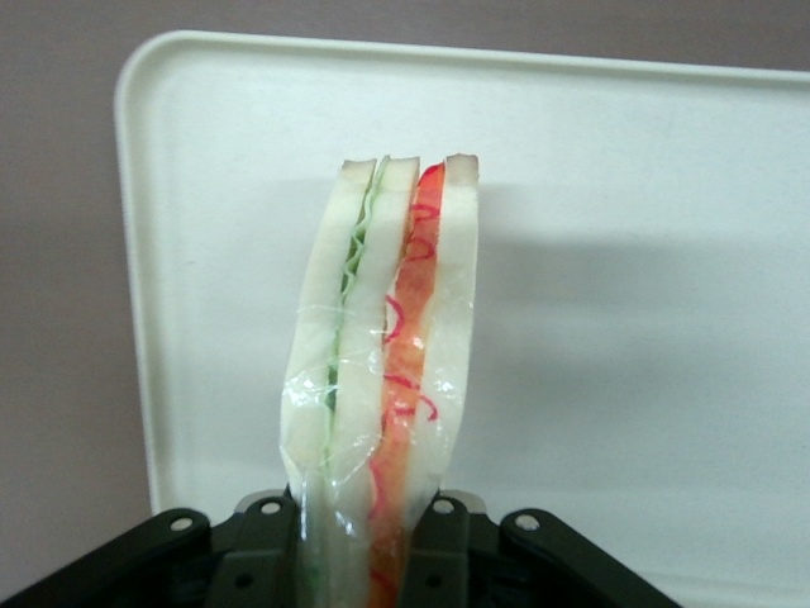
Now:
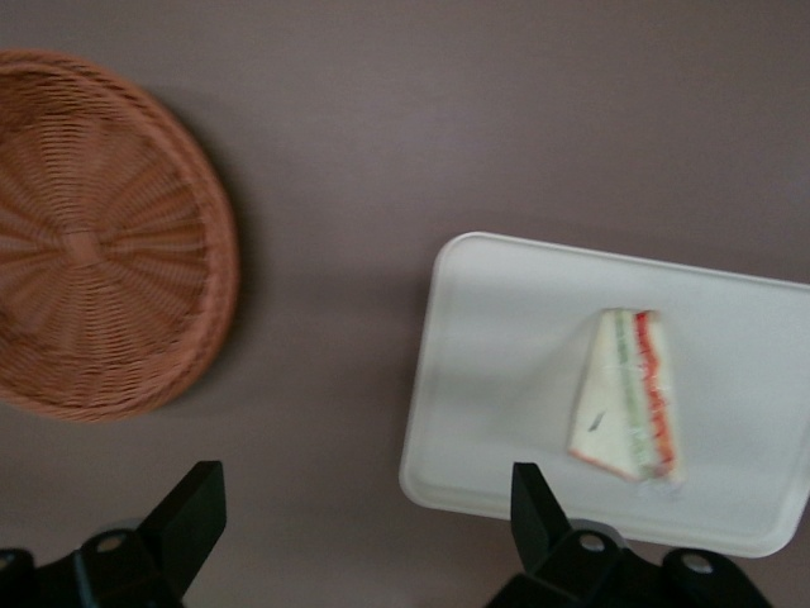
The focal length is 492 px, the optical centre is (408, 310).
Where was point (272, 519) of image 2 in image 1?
out of view
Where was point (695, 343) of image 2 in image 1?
[662, 241]
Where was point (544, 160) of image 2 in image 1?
out of view
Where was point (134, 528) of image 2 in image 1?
on the gripper
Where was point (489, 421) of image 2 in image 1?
hidden
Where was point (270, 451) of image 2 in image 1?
out of view
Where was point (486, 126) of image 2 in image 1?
out of view
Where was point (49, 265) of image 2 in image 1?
out of view
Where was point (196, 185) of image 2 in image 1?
out of view
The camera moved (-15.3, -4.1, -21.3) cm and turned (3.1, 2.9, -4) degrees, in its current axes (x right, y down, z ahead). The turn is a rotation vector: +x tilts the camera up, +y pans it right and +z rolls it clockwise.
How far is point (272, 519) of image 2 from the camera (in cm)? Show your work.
Match in image 1: out of view, so can't triangulate
Estimated depth ≈ 49.5 cm
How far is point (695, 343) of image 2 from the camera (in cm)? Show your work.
Match in image 1: (662, 241)
Lens distortion: small
Without the rotation = (662, 241) rotated by (-3.1, -2.9, 4) degrees = (633, 286)
Parallax in x = 633 - 695 = -62 px
Pixels from centre = 633 - 408 = 225 px
Depth = (focal length * move right - pixels from centre * move ahead) / parallax = (492 * (-15.3) - 225 * (-21.3)) / (-62) = (-7527.6 - (-4792.5)) / (-62) = -2735.1 / (-62) = 44.1 cm
